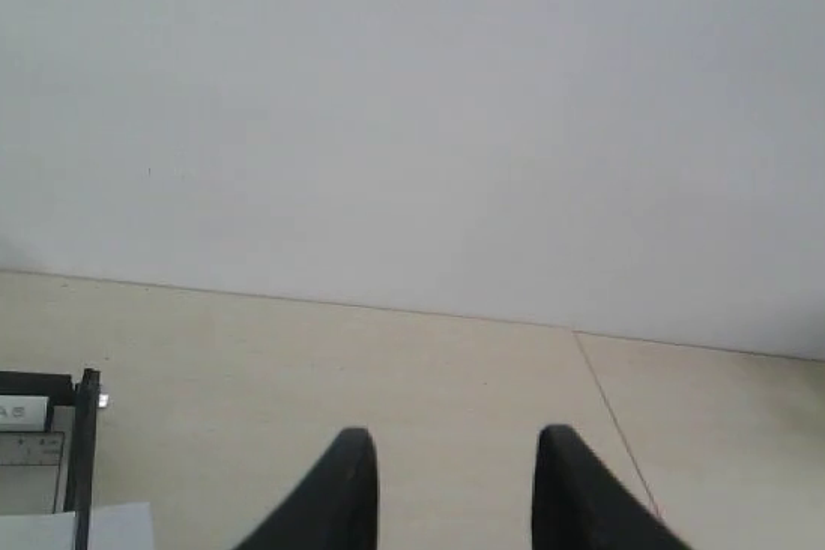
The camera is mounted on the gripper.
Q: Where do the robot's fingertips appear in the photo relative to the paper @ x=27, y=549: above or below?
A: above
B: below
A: A: above
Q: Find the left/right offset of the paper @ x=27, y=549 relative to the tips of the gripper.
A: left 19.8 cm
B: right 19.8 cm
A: A: left 19.8 cm
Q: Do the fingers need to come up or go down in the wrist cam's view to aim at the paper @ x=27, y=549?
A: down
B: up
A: A: down
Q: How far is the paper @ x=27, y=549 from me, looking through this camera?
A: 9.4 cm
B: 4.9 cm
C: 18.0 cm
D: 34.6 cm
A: D: 34.6 cm
